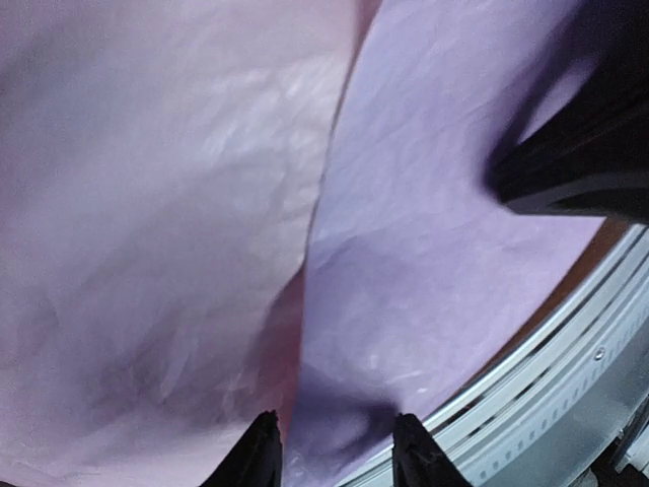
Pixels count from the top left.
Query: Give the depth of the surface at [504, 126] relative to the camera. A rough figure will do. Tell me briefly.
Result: In camera coordinates, the surface at [504, 126] has a depth of 9 cm.
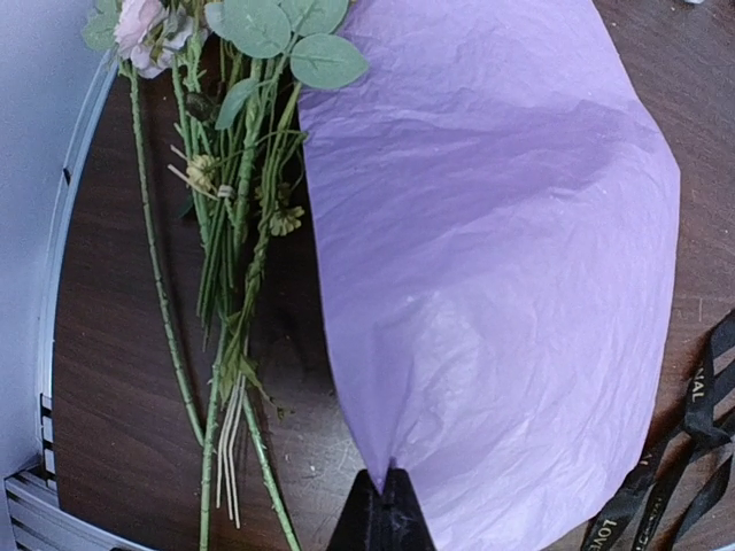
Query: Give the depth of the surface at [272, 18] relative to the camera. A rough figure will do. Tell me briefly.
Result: In camera coordinates, the surface at [272, 18] has a depth of 16 cm.
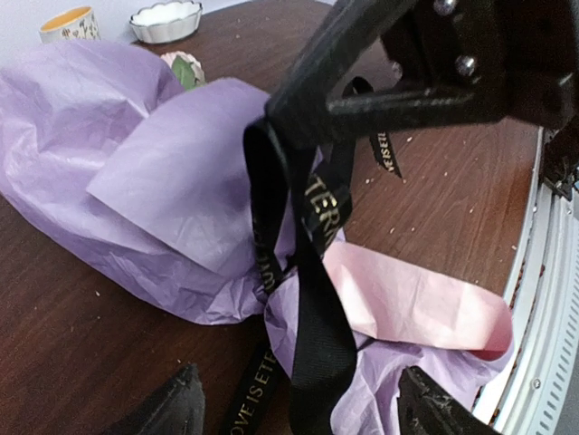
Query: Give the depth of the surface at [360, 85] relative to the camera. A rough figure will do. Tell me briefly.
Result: In camera coordinates, the surface at [360, 85] has a depth of 38 cm.
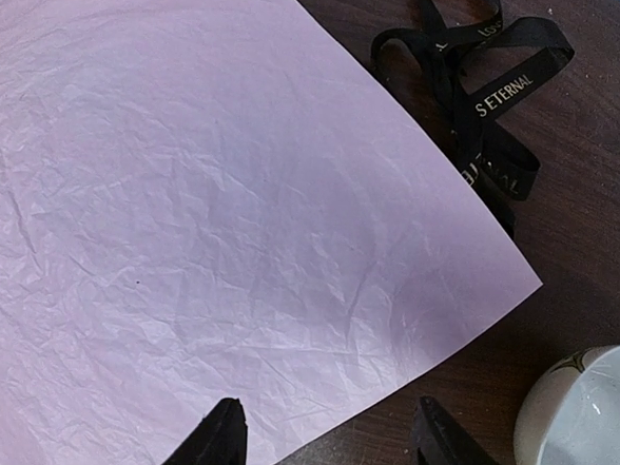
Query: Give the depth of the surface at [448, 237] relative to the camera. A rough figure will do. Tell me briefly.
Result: In camera coordinates, the surface at [448, 237] has a depth of 21 cm.
